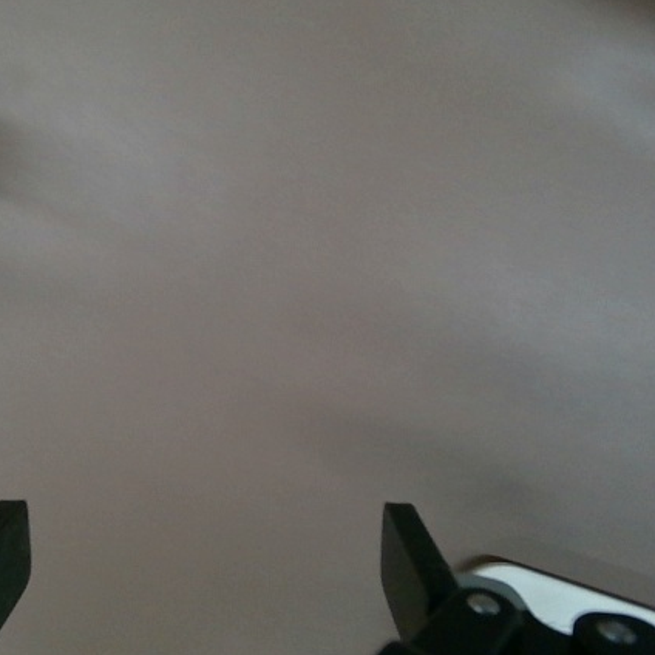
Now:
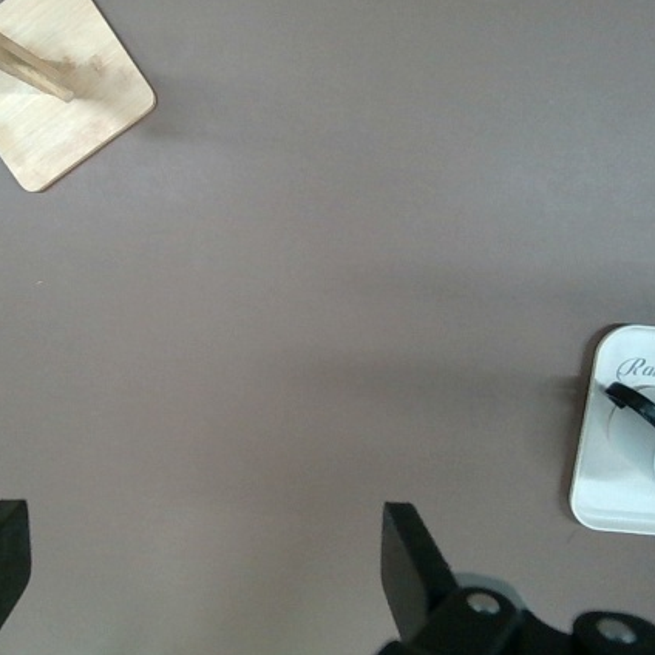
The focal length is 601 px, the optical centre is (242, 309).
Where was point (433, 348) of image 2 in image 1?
[262, 529]
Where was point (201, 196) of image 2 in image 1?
[14, 275]
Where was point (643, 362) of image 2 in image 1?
hidden
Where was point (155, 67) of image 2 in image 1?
out of view
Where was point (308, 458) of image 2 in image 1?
[80, 626]
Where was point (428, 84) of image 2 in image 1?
[322, 206]
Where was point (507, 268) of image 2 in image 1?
[373, 454]
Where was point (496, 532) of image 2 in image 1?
out of view
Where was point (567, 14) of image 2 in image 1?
[508, 165]
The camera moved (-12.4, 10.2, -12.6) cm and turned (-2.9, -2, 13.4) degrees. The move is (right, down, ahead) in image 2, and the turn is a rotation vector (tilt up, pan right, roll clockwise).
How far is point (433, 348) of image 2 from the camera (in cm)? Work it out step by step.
Match in image 1: (262, 529)
Lens distortion: small
Without the rotation = (262, 529) rotated by (2.9, 2, -13.4) degrees = (329, 483)
Shift in y = 483 − 348 = 135 px
Pixels from centre = 483 − 309 = 174 px
Depth = (focal length × move down − pixels from centre × move ahead) ÷ shift = (601 × 10.2 − 174 × (-12.6)) ÷ 135 = (6130.2 − (-2192.4)) ÷ 135 = 8322.6 ÷ 135 = 61.6 cm
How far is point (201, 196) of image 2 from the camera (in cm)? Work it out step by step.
Match in image 1: (14, 275)
Lens distortion: small
Without the rotation = (14, 275) rotated by (2.9, 2, -13.4) degrees = (32, 296)
Shift in x = 32 − 201 = -169 px
Pixels from centre = 32 − 242 = -210 px
Depth = (focal length × move right − pixels from centre × move ahead) ÷ shift = (601 × (-12.4) − (-210) × (-12.6)) ÷ (-169) = (-7452.4 − 2646) ÷ (-169) = -10098.4 ÷ (-169) = 59.8 cm
